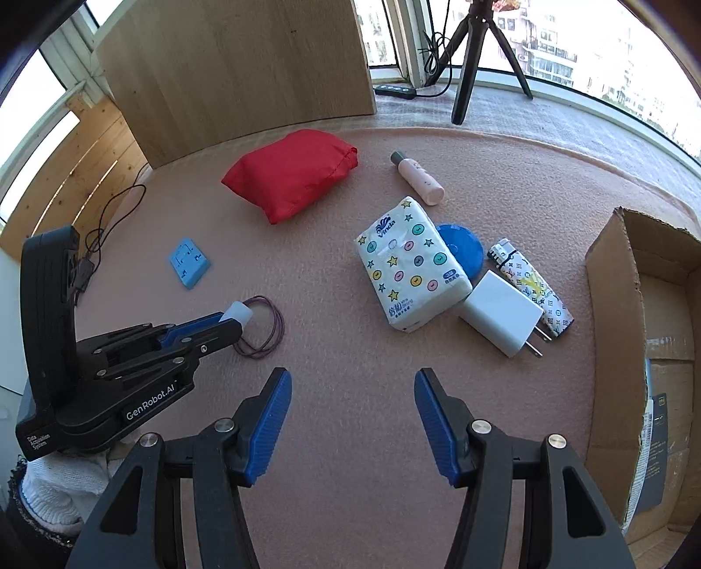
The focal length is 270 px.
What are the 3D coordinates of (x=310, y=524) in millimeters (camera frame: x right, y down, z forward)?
(-28, 150, 137)

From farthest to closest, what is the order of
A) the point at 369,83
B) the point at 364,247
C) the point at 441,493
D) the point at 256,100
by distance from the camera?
the point at 256,100 > the point at 369,83 > the point at 364,247 > the point at 441,493

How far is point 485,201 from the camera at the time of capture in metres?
0.203

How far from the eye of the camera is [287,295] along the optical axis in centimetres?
21.2

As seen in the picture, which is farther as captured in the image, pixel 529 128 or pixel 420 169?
pixel 529 128

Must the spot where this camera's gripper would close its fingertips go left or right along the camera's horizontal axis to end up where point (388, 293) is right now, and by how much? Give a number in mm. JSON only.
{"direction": "right", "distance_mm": 21}

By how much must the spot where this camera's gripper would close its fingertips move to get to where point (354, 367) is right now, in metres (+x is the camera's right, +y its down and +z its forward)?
(0.001, 0.005, 0.047)

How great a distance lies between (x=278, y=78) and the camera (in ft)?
0.896

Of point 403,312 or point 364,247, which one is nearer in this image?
point 403,312

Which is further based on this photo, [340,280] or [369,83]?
[369,83]

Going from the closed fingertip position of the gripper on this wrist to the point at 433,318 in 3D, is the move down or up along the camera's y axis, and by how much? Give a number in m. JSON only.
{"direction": "up", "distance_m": 0.026}

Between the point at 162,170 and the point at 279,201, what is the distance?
479 millimetres

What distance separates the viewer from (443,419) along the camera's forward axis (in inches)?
3.12

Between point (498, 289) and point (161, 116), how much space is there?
0.619 meters

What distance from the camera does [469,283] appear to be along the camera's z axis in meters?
0.143

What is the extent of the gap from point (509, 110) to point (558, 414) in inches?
14.83

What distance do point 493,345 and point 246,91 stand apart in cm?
45.6

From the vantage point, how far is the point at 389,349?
0.175 metres

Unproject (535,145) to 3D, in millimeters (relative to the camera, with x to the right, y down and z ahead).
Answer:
(211, -183, 217)

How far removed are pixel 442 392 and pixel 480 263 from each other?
11.2cm

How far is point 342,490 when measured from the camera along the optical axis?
14.4 centimetres

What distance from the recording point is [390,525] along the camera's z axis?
127 millimetres

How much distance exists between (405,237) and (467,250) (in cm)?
5.0

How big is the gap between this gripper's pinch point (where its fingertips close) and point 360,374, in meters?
0.046

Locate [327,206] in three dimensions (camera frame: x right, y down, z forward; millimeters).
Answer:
(-22, -91, 241)

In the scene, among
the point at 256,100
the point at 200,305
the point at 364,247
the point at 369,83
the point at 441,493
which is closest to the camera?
the point at 441,493

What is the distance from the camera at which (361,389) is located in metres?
0.169
